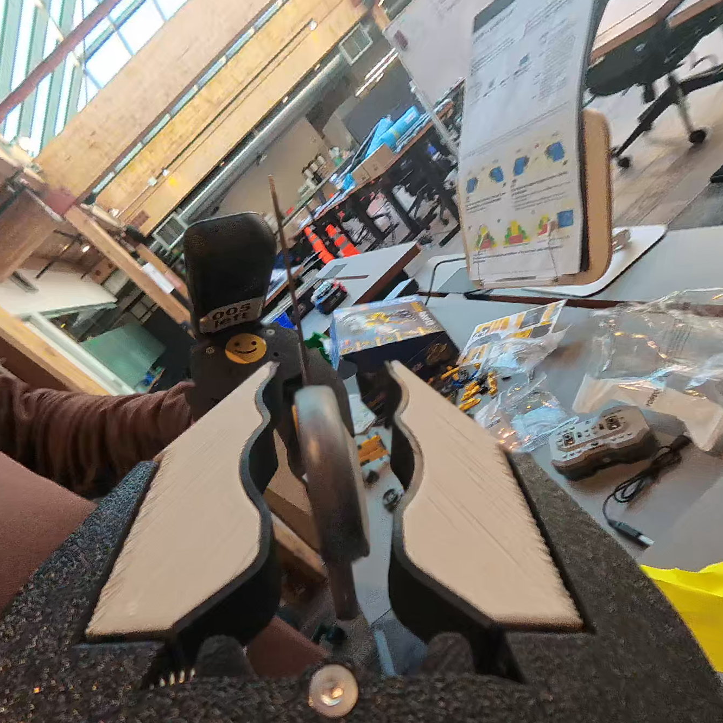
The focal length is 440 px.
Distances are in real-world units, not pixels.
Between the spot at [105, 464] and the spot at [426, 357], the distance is 652 mm.
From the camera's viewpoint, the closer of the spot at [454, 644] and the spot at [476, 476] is the spot at [454, 644].
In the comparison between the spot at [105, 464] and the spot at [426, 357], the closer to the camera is the spot at [105, 464].
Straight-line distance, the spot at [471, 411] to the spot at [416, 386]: 659 mm.
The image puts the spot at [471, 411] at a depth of 751 mm.
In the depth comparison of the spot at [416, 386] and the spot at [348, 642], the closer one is the spot at [416, 386].
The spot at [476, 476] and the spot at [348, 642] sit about 1545 mm from each other.
